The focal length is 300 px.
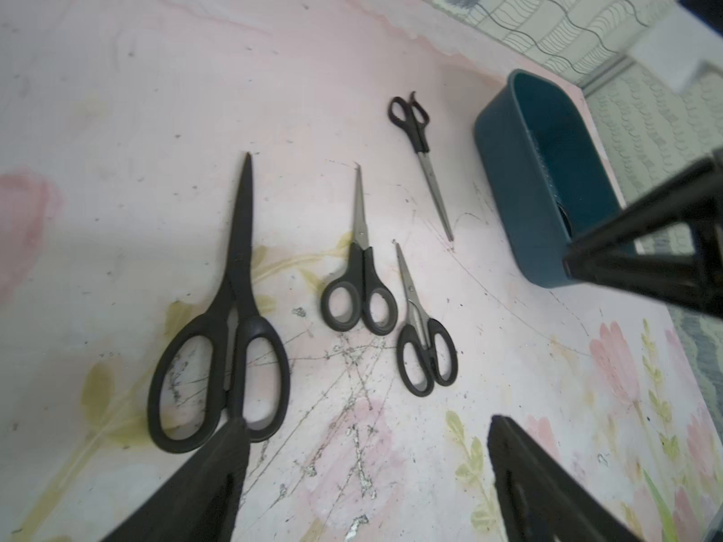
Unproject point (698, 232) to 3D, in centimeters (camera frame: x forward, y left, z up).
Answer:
(13.7, -15.7, 1.7)

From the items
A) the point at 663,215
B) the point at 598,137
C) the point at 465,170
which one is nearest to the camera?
the point at 663,215

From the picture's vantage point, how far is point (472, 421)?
0.256m

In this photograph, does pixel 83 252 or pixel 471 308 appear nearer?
pixel 83 252

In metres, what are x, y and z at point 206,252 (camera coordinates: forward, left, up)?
(0.192, 0.096, 0.011)

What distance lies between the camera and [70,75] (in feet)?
0.596

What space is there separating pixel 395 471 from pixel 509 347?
16.4cm

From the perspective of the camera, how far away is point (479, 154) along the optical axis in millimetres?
370

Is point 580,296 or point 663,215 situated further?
point 580,296

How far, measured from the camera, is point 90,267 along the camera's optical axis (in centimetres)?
16.3

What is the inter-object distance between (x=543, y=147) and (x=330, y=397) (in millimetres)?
440

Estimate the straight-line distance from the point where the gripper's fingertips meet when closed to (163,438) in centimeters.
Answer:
11.6

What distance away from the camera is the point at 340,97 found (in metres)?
0.282

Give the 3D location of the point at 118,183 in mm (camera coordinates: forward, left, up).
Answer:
(179, 141, 48)

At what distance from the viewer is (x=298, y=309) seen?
211 millimetres

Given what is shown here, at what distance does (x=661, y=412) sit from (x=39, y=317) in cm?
64.9

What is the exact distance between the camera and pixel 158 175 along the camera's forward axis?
7.50 inches

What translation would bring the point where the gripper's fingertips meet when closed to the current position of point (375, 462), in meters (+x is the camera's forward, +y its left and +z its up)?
(0.111, -0.007, -0.072)

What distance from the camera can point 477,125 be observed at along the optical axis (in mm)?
366

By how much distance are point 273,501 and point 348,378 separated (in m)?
0.076

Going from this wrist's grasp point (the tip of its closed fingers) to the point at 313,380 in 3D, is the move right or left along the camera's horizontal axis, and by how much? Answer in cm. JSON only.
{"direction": "left", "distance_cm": 3.4}

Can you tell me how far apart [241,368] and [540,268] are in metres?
0.303

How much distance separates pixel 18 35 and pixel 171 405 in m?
0.214

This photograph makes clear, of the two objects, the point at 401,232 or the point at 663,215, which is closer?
the point at 663,215

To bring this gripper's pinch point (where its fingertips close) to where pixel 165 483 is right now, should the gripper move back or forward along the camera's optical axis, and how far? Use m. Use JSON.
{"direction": "back", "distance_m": 0.024}

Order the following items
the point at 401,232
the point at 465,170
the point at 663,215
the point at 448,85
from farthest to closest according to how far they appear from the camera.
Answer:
the point at 448,85 > the point at 465,170 > the point at 401,232 > the point at 663,215

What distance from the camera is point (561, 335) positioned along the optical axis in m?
0.349
